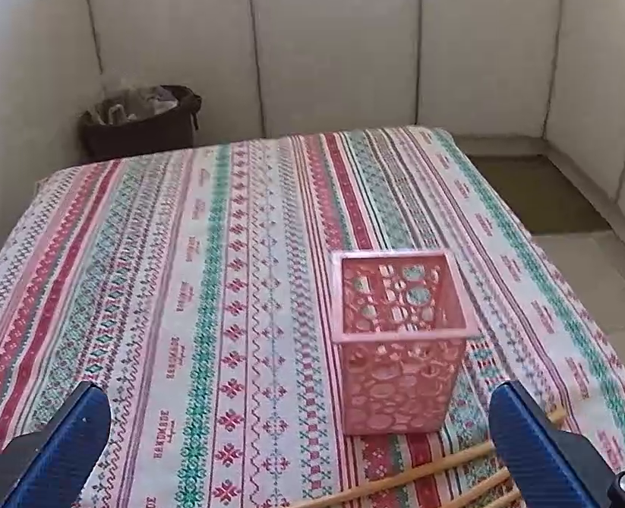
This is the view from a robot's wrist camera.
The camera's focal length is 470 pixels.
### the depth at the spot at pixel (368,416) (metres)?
0.275 m

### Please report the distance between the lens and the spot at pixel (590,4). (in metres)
0.855 m

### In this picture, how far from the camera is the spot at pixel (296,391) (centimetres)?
32.7 cm

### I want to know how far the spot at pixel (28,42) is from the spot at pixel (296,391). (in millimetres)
791 mm

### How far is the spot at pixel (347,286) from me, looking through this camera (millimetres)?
295 mm

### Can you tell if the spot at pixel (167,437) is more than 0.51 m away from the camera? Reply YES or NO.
NO

